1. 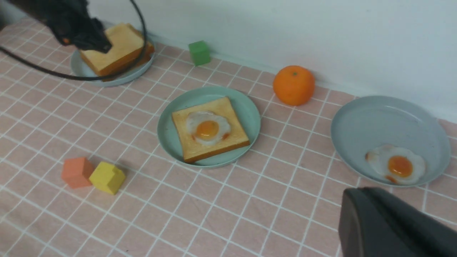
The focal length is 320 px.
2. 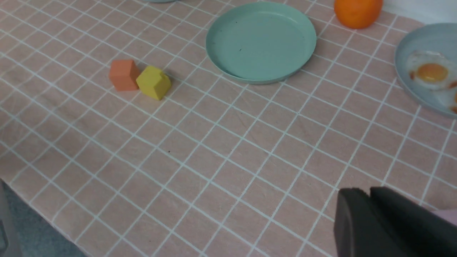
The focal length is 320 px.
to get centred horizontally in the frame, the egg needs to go left.
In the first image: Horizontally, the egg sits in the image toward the right.
